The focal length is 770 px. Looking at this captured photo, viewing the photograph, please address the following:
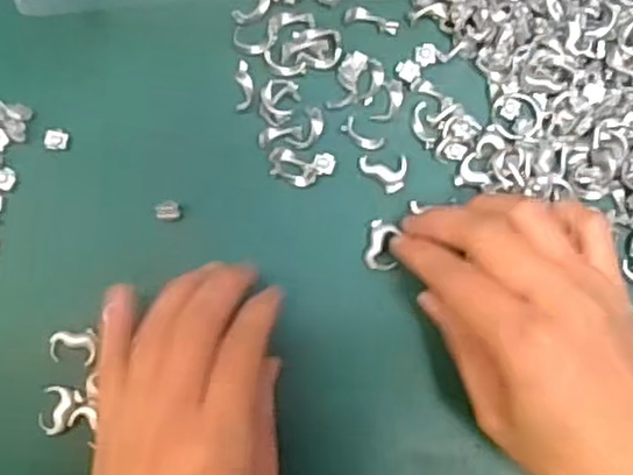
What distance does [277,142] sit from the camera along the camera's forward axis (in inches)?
13.10

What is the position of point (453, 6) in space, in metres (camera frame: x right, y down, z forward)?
(0.059, -0.099, 0.340)

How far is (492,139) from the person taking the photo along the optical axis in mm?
337

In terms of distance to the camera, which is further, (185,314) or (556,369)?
(185,314)

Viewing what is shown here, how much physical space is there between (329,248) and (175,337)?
86 millimetres

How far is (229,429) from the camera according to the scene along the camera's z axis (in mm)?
252

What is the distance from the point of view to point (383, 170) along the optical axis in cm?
33.4

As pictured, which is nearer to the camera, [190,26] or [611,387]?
[611,387]

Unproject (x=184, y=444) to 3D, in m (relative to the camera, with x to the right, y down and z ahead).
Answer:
(-0.043, 0.067, 0.248)

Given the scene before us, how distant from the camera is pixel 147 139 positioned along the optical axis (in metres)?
0.332

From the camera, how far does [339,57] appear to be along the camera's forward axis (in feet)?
1.105

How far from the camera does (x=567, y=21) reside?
0.333 meters

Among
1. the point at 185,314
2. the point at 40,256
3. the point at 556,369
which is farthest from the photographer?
the point at 40,256

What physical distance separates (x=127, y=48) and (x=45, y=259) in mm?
95

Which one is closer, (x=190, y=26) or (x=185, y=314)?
(x=185, y=314)

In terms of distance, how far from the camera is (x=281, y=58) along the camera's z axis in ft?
1.101

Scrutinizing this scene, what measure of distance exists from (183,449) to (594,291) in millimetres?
149

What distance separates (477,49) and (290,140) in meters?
0.091

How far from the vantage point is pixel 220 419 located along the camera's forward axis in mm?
252

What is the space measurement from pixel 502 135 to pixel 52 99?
0.192m

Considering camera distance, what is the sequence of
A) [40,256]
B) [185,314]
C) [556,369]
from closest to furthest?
[556,369] → [185,314] → [40,256]

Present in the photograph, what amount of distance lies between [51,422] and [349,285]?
135mm

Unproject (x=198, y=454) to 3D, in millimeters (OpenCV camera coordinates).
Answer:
(-38, 70, 247)
